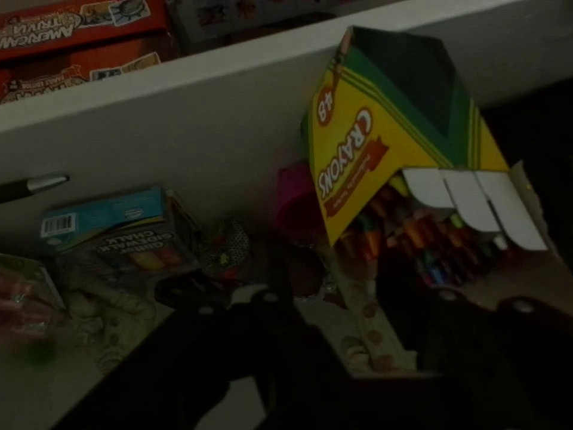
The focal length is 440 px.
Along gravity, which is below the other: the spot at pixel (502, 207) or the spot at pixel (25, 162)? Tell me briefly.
The one that's lower is the spot at pixel (25, 162).

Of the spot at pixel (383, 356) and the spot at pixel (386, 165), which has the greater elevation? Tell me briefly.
The one that's higher is the spot at pixel (383, 356).

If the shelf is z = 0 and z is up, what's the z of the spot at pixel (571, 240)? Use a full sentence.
Relative to the shelf, the height of the spot at pixel (571, 240) is 3.3 inches.

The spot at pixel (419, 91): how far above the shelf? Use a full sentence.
Relative to the shelf, the height of the spot at pixel (419, 91) is 1.6 inches.

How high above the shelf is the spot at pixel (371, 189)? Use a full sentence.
Measured up from the shelf, the spot at pixel (371, 189) is at 3.2 inches.

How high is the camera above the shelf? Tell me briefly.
The lens's height over the shelf is 7.2 inches.

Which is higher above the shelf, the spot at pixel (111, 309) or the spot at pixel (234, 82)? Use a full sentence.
Of the spot at pixel (111, 309) and the spot at pixel (234, 82), the spot at pixel (111, 309) is higher.

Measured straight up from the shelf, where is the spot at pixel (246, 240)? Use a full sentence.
Relative to the shelf, the height of the spot at pixel (246, 240) is 1.1 inches.

